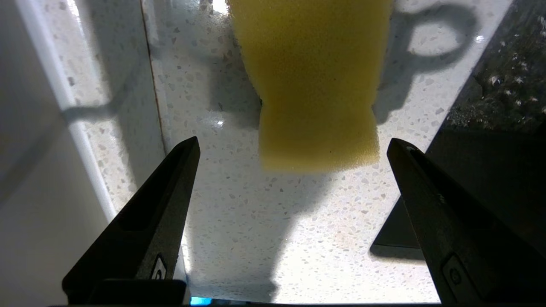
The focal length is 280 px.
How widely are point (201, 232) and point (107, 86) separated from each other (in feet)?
0.450

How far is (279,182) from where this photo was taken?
0.563ft

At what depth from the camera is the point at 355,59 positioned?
0.106m

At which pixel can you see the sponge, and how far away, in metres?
[313, 81], 0.110 metres

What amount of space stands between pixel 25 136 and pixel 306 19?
0.095 metres

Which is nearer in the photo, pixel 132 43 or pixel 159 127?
pixel 132 43

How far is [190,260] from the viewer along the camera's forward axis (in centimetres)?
23.2

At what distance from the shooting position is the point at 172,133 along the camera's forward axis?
0.492 feet

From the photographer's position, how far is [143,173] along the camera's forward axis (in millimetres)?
132

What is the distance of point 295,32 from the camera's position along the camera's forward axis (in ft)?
0.325

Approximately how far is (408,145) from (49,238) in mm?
139

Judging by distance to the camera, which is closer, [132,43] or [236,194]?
[132,43]

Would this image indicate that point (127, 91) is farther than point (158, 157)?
No

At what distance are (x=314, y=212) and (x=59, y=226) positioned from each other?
0.453 ft

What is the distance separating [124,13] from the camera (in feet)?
0.325

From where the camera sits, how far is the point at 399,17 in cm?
11.2

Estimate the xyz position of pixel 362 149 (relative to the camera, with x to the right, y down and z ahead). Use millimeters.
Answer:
(41, -3, 129)

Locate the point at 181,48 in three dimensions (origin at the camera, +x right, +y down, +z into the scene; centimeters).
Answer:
(-4.1, -4.7, 12.1)
